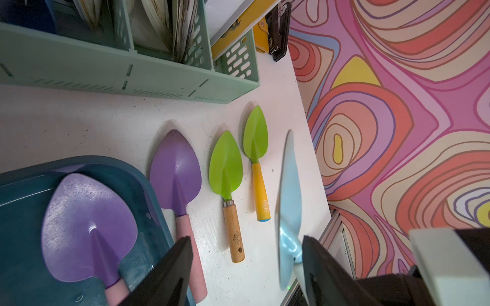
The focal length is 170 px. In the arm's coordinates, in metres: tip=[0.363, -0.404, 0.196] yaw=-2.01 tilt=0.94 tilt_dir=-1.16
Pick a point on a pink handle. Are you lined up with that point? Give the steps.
Pink handle: at (184, 230)
Going straight down, the gripper lands at: (155, 211)
Gap right in the image ≈ 0.035 m
Gap up in the image ≈ -0.025 m
Image right, in the arm's axes = (cos(yaw), sin(yaw)) = (cos(-2.01), sin(-2.01)) = (-0.425, -0.905)
Image up, in the arm's axes = (-sin(yaw), cos(yaw)) = (0.905, -0.425)
Move = gap right × image right + gap up × image up = 0.035 × (-0.425, -0.905) + (-0.025) × (0.905, -0.425) = (-0.038, -0.021) m
New position = tip + move = (0.363, -0.404) + (-0.038, -0.021) = (0.325, -0.425) m
Distance to move = √((-0.038)² + (-0.021)²) = 0.043 m
Lined up (within 0.02 m)? 0.043 ≥ 0.02, so no
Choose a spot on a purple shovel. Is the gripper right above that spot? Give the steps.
Purple shovel: at (89, 232)
Going straight down, the gripper lands at: (155, 211)
Gap right in the image ≈ -0.063 m
Gap up in the image ≈ -0.013 m
Image right, in the arm's axes = (cos(yaw), sin(yaw)) = (cos(-2.01), sin(-2.01)) = (-0.425, -0.905)
Image up, in the arm's axes = (-sin(yaw), cos(yaw)) = (0.905, -0.425)
Move = gap right × image right + gap up × image up = -0.063 × (-0.425, -0.905) + (-0.013) × (0.905, -0.425) = (0.015, 0.063) m
New position = tip + move = (0.363, -0.404) + (0.015, 0.063) = (0.378, -0.341) m
Distance to move = √(0.015² + 0.063²) = 0.065 m
Lined up (within 0.02 m)? 0.065 ≥ 0.02, so no
